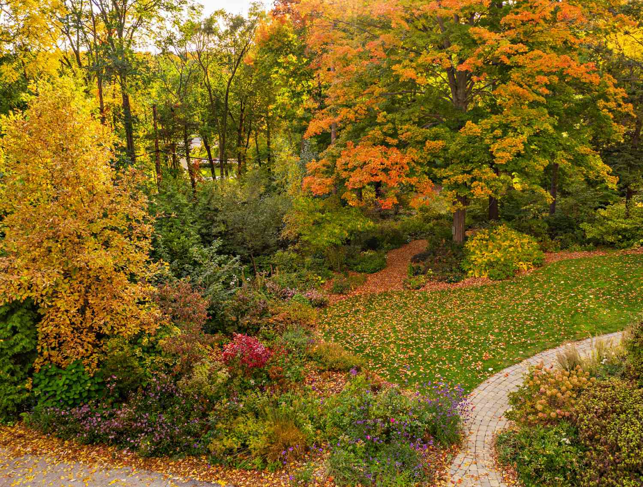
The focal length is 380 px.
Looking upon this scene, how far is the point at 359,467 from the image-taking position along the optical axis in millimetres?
5469

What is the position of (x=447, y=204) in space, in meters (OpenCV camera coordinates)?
(4.55, -1.39, 13.54)

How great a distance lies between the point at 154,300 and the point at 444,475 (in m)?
7.31

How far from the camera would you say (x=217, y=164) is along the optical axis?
34.0 metres

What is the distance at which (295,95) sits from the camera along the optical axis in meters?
23.5

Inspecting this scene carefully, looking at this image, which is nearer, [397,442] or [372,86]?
[397,442]

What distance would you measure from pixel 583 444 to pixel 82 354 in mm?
8272

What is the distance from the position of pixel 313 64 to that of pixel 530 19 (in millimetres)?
10481

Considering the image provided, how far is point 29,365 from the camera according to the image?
721cm

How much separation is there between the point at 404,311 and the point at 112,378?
8.22 metres

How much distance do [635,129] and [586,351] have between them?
39.1 ft

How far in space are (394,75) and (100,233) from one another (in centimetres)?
1122

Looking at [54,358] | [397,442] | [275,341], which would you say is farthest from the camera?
[275,341]

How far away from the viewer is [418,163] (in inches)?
540

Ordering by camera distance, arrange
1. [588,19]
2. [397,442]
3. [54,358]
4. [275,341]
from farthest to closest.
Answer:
1. [588,19]
2. [275,341]
3. [54,358]
4. [397,442]

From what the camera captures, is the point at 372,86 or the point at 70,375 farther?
the point at 372,86

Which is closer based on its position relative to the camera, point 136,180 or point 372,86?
point 136,180

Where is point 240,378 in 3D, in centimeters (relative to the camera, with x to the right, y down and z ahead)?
(-165, 275, 764)

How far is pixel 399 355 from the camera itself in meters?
9.40

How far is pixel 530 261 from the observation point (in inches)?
529

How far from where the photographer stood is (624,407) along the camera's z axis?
5211mm

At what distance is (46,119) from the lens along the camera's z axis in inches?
260

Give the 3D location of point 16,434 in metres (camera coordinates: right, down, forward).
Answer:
(-5.46, 3.41, 6.71)
